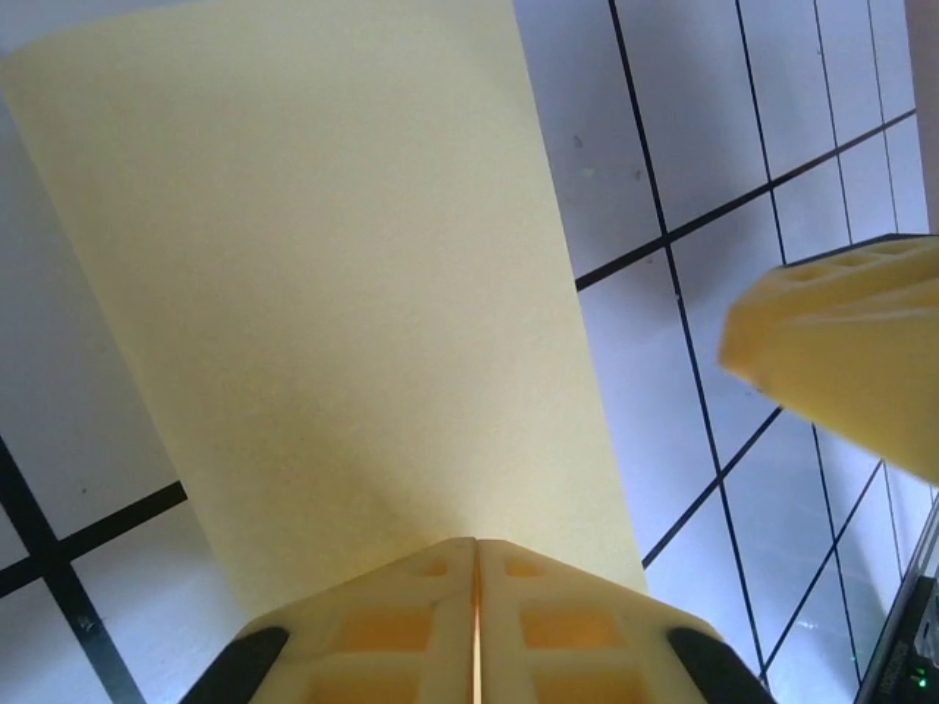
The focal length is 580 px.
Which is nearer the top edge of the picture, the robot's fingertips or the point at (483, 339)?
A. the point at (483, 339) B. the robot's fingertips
A.
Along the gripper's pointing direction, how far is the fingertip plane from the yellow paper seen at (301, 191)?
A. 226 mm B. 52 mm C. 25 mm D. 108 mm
B.
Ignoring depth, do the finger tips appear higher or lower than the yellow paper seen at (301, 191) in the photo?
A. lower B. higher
A.
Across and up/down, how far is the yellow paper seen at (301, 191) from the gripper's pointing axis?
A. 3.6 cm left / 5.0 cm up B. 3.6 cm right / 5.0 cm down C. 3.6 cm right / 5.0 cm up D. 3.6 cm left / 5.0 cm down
A.
